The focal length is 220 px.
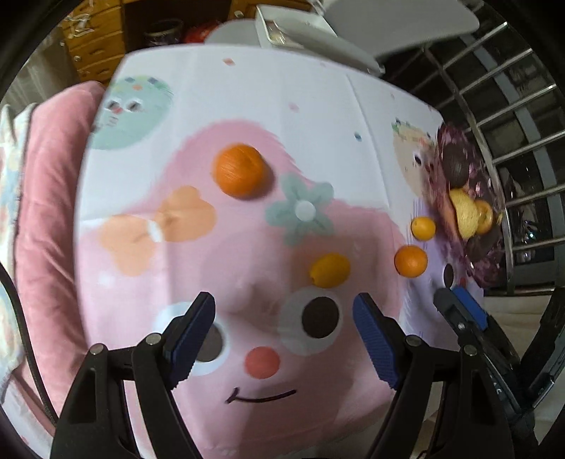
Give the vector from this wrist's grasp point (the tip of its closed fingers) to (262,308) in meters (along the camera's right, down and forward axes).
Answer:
(-0.016, 0.024, 0.050)

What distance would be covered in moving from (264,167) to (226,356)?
162 millimetres

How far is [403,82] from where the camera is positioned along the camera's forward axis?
549mm

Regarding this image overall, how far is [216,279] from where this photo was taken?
17.3cm

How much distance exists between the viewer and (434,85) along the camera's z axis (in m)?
0.431

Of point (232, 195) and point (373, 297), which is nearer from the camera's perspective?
point (232, 195)

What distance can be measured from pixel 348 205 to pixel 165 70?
279 mm

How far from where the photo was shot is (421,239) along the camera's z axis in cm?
23.9

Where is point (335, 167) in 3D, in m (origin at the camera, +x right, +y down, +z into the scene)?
(0.059, -0.080, 0.225)

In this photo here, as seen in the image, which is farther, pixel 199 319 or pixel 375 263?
pixel 375 263

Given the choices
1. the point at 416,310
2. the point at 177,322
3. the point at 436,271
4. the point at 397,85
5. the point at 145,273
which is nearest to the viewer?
the point at 177,322

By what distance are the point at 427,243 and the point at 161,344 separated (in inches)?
12.60

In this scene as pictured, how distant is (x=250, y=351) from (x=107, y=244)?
0.520 feet

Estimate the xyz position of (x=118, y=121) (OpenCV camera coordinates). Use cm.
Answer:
(-17.4, -12.6, 15.7)

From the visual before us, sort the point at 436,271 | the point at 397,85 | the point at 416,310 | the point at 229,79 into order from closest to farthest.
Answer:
the point at 229,79 → the point at 416,310 → the point at 436,271 → the point at 397,85

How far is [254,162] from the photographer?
0.159m

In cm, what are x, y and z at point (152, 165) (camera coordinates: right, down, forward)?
(-11.9, -6.9, 16.6)

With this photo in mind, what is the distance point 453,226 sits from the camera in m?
0.196

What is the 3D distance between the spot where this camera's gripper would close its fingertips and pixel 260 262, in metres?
0.060

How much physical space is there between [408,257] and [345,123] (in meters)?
0.182

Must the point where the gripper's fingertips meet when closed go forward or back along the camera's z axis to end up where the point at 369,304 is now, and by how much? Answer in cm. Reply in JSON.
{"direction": "back", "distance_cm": 3.3}

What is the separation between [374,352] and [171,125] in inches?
9.59

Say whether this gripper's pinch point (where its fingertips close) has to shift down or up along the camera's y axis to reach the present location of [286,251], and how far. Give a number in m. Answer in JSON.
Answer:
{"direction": "up", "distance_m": 0.024}

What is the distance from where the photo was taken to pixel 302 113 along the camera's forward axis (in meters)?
0.224

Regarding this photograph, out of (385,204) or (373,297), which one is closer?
(373,297)

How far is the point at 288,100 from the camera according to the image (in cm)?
22.1

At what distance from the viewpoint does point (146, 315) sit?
5.87 inches
